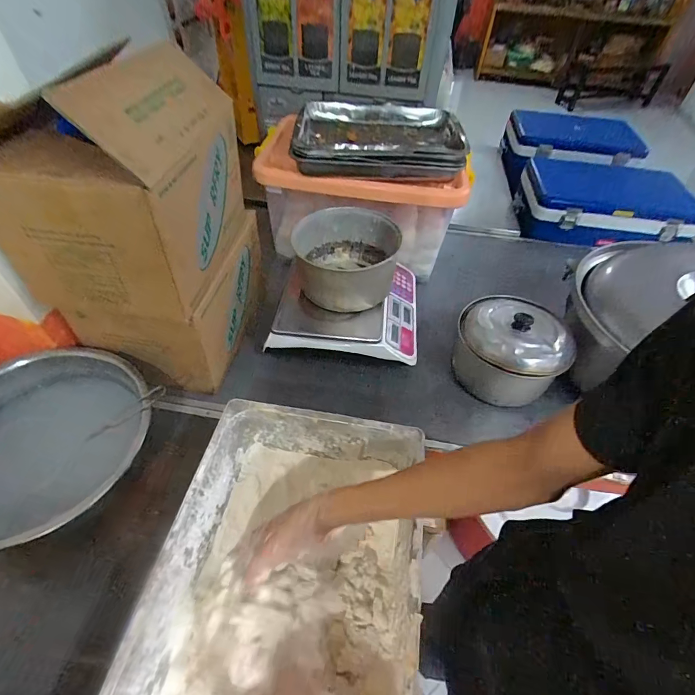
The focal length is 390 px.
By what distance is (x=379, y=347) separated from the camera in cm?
82.1

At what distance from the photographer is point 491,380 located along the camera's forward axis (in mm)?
841

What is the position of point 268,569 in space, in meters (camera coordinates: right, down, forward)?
(-0.095, 0.267, 0.465)

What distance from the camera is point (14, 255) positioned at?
1.808 ft

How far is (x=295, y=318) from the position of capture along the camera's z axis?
0.80 meters

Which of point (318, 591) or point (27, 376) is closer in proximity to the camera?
point (318, 591)

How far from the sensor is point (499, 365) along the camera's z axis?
0.73 meters

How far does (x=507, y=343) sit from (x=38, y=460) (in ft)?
2.85

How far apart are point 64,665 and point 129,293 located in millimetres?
545

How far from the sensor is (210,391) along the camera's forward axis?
85.4 centimetres

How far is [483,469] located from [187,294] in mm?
644

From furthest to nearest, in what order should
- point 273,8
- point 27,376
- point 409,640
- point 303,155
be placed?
point 273,8
point 303,155
point 27,376
point 409,640

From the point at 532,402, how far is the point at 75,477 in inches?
35.47

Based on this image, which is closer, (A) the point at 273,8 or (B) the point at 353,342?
(B) the point at 353,342

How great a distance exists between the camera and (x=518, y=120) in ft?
5.28

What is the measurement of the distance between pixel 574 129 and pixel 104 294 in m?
1.80

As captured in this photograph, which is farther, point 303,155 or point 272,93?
point 272,93

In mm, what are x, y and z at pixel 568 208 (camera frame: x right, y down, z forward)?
(694, -436, 1217)

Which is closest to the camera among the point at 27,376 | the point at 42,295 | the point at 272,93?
the point at 42,295

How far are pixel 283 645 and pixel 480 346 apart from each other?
1.821 feet

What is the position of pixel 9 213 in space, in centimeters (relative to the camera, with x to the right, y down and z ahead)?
(-43.7, -17.3, 50.3)

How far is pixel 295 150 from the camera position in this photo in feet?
2.67

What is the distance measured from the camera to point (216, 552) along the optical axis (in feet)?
1.96
